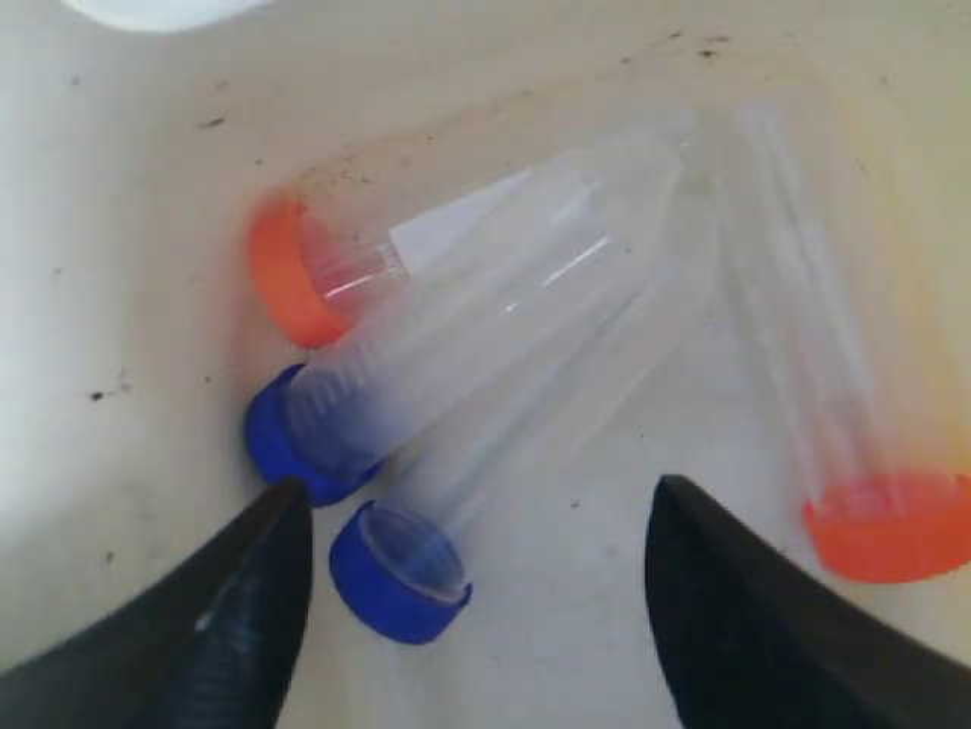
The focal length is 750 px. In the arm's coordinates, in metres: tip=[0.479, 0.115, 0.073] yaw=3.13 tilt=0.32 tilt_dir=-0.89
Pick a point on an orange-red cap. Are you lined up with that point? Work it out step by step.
Orange-red cap: at (295, 304)
Spot straight below the gripper: (530, 437)
Error right in the image ≈ -0.053 m
Error up in the image ≈ 0.032 m
Image right, in the arm's axes = (cos(yaw), sin(yaw)) = (cos(3.13), sin(3.13)) = (-1.000, 0.012)
Image up, in the arm's axes = (-sin(yaw), cos(yaw)) = (-0.012, -1.000)
Move = error right × image right + error up × image up = -0.053 × (-1.000, 0.012) + 0.032 × (-0.012, -1.000) = (0.053, -0.033) m
Goal = tip + move = (0.479, 0.115) + (0.053, -0.033) = (0.532, 0.082) m
Length of the move = √(0.053² + (-0.033)²) = 0.062 m
Lined up (within 0.02 m)? 0.062 ≥ 0.02, so no
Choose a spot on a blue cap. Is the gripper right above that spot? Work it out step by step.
Blue cap: at (392, 608)
Spot straight below the gripper: (530, 437)
Error right in the image ≈ -0.027 m
Error up in the image ≈ -0.034 m
Image right, in the arm's axes = (cos(yaw), sin(yaw)) = (cos(3.13), sin(3.13)) = (-1.000, 0.012)
Image up, in the arm's axes = (-sin(yaw), cos(yaw)) = (-0.012, -1.000)
Move = error right × image right + error up × image up = -0.027 × (-1.000, 0.012) + (-0.034) × (-0.012, -1.000) = (0.027, 0.034) m
Goal = tip + move = (0.479, 0.115) + (0.027, 0.034) = (0.506, 0.149) m
Length of the move = √(0.027² + 0.034²) = 0.043 m
Lined up (within 0.02 m)? 0.043 ≥ 0.02, so no
